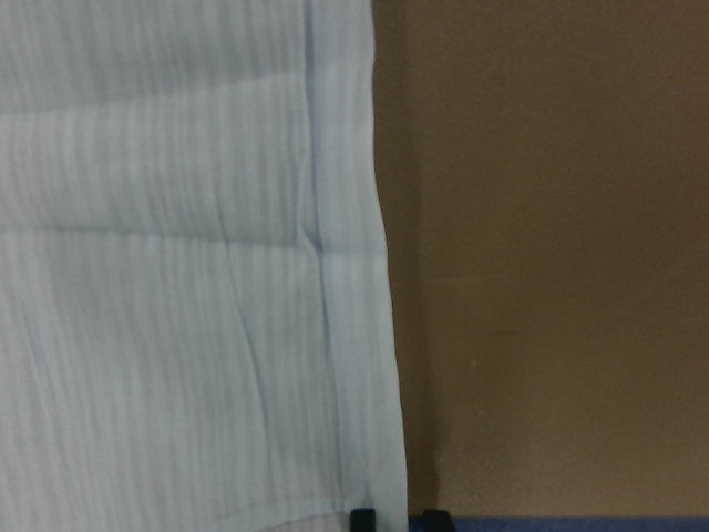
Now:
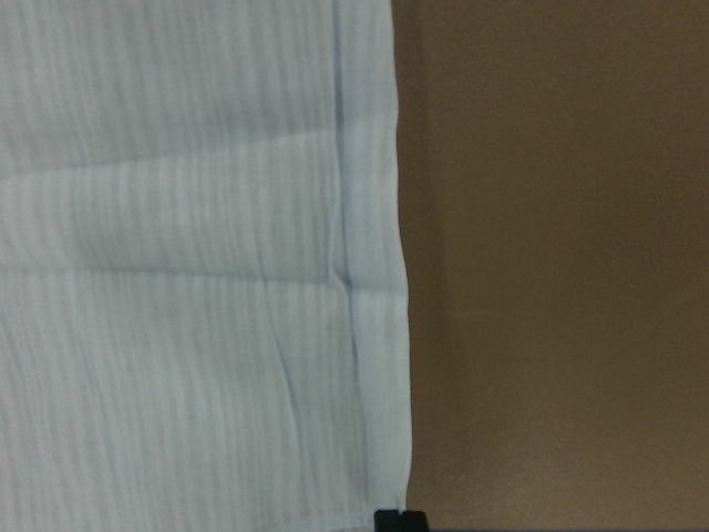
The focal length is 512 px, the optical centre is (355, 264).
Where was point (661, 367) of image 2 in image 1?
[659, 340]
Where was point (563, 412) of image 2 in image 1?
[550, 389]
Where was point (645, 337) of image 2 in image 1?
[642, 306]
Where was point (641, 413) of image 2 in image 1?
[635, 391]
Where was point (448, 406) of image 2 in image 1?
[424, 381]
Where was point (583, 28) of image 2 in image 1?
out of view
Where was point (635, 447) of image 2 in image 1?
[627, 427]
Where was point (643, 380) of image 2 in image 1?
[638, 354]
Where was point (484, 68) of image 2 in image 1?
out of view
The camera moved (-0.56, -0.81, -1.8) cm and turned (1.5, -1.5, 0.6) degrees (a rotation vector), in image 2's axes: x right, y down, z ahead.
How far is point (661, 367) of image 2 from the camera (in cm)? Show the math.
Same point in image 1: (659, 340)
Lens distortion: small
Without the rotation = (659, 340) rotated by (-1.5, 1.5, -0.6) degrees = (680, 352)
Disparity in x = 680 - 661 = 19 px
Pixels from centre = 680 - 355 = 325 px
Depth = (focal length × move right - pixels from centre × move ahead) / disparity = (512 × (-0.56) - 325 × (-1.8)) / 19 = (-286.72 - (-585)) / 19 = 298.28 / 19 = 15.7 cm
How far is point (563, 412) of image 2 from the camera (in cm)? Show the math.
Same point in image 1: (550, 389)
Lens distortion: small
Without the rotation = (550, 389) rotated by (-1.5, 1.5, -0.6) degrees = (568, 403)
Disparity in y = 403 - 412 = -9 px, too small to triangulate
Depth by eye ≈ 17.0 cm
